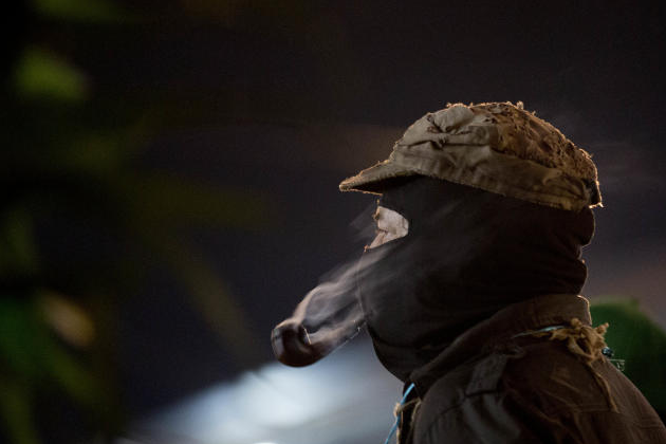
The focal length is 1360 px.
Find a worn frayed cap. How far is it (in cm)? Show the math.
Pixel: (489, 155)
Edges: (346, 179), (595, 166)
Apparent size = sqrt((595 - 346)**2 + (179 - 166)**2) = 249 px
Actual size ~ 25.3 cm
Distance = focal length * actual size / apparent size = 1360 * 25.3 / 249 = 138.2 cm
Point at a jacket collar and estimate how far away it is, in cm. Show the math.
Pixel: (501, 332)
Edges: (410, 376), (579, 296)
Apparent size = sqrt((579 - 410)**2 + (376 - 296)**2) = 187 px
Actual size ~ 18.7 cm
Distance = focal length * actual size / apparent size = 1360 * 18.7 / 187 = 136.0 cm
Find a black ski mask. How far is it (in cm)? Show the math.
Pixel: (463, 265)
Edges: (364, 310), (588, 208)
Apparent size = sqrt((588 - 364)**2 + (310 - 208)**2) = 246 px
Actual size ~ 24.7 cm
Distance = focal length * actual size / apparent size = 1360 * 24.7 / 246 = 136.6 cm
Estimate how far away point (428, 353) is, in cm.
137.8
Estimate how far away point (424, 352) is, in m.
1.378
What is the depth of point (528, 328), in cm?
136.9
